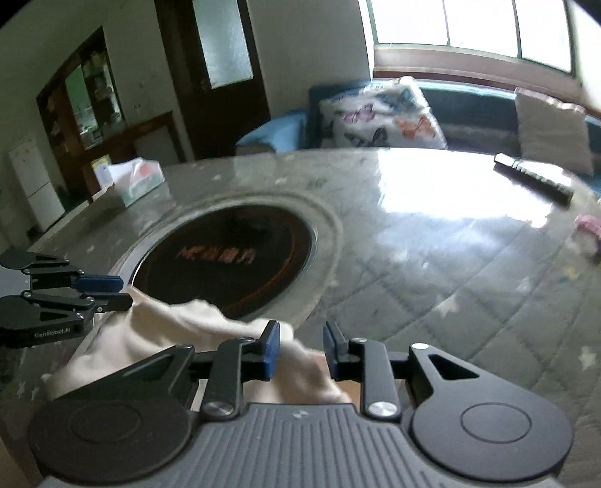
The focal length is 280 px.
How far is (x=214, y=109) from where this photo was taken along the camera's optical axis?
2139 mm

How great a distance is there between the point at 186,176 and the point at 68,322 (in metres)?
0.481

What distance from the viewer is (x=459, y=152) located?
444 mm

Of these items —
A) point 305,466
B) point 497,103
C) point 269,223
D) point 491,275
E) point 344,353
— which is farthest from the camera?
point 497,103

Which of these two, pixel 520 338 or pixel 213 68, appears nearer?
pixel 520 338

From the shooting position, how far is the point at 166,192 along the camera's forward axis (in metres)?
0.517

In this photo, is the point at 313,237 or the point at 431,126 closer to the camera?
the point at 313,237

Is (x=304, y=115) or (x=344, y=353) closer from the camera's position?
(x=344, y=353)

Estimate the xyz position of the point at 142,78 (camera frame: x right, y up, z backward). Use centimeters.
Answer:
(-146.5, 167.8, -187.4)

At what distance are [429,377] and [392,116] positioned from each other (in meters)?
1.506

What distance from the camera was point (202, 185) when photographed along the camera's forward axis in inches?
19.51

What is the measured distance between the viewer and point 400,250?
0.848ft

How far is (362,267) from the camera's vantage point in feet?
0.821

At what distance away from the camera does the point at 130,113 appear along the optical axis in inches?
83.60

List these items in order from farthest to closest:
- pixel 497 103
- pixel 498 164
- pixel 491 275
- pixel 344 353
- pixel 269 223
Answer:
pixel 497 103 → pixel 498 164 → pixel 269 223 → pixel 491 275 → pixel 344 353

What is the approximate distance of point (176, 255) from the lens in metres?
0.327

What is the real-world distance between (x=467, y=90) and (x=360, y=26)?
2.572 ft

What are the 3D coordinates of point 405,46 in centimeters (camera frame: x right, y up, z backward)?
(88.4, 178.5, -170.5)

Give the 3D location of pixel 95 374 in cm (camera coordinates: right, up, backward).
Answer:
(-16.8, -9.5, -17.0)

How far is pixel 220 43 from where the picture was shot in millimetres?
1865

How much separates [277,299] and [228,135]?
7.882 ft

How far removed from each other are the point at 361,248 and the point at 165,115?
8.289 feet

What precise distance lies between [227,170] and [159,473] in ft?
1.836
